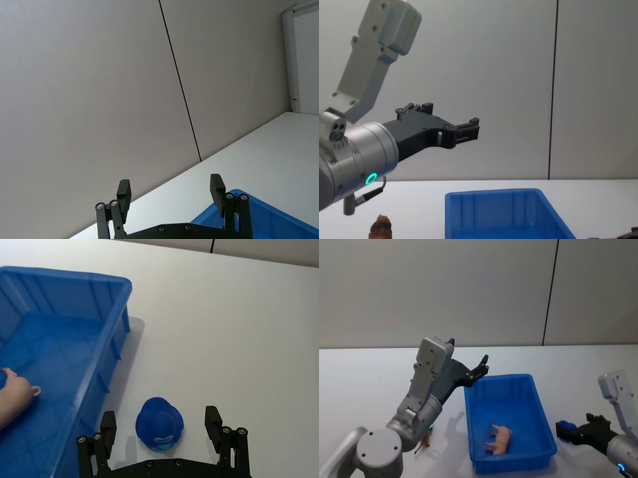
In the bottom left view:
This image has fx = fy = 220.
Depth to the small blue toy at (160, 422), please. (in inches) 7.4 in
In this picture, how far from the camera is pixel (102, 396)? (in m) 0.237 m
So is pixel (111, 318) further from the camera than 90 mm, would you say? yes
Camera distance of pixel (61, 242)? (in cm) 45.1 cm
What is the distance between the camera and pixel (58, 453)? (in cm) 14.6 cm
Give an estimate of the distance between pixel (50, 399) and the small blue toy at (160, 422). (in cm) 13.7 cm
